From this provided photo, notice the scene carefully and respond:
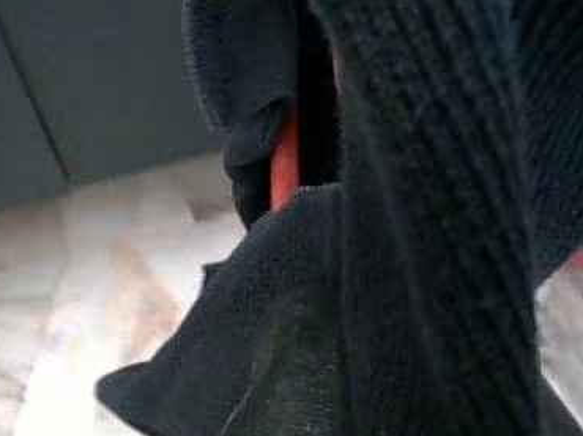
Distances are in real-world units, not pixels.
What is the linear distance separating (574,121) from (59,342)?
1.01 meters

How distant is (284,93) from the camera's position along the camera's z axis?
0.470ft

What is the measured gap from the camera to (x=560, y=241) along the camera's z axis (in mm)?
76

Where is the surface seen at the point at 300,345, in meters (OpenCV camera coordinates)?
(0.001, 0.013, 0.065)

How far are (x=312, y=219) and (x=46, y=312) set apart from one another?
3.297 feet

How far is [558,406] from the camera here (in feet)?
0.21

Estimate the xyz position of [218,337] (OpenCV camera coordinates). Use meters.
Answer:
(-0.013, 0.022, 0.117)

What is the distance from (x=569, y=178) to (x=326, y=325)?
32 millimetres

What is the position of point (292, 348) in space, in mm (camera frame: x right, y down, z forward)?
(0, 14, 66)

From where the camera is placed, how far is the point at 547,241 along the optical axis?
2.96 inches

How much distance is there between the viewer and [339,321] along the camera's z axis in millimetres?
67

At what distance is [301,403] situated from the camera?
0.195ft

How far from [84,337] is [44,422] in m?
0.14

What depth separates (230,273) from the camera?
0.386 ft

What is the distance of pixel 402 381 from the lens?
0.06m

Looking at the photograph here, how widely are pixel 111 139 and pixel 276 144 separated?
76.1 centimetres

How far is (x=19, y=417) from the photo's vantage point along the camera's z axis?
0.89 m
